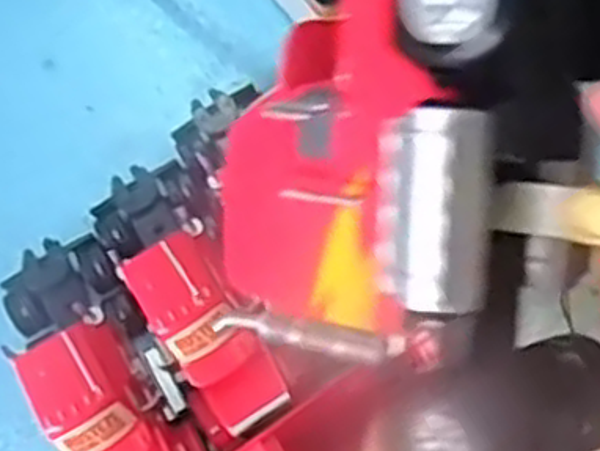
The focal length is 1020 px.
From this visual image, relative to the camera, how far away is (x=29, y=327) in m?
0.712

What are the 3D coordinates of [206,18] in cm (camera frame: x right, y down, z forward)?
(-7.1, -16.0, 79.6)

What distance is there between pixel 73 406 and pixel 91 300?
112mm

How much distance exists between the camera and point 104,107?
0.790 meters

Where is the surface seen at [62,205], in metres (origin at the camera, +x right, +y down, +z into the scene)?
(-0.168, -0.016, 0.762)

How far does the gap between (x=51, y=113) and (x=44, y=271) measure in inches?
5.52

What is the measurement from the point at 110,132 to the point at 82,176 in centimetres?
3.9

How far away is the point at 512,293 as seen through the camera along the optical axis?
28.2 cm

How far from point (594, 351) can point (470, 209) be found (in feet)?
0.232

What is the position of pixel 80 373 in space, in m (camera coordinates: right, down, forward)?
(-0.123, 0.083, 0.613)

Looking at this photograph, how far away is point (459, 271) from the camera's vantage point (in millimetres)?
245

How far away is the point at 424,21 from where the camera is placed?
0.774 ft

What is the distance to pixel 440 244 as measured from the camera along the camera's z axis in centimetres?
24.3

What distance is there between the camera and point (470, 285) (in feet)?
0.817

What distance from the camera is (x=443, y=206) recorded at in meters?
0.242

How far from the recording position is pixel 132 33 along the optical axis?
0.808 meters

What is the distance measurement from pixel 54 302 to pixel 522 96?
51.1cm
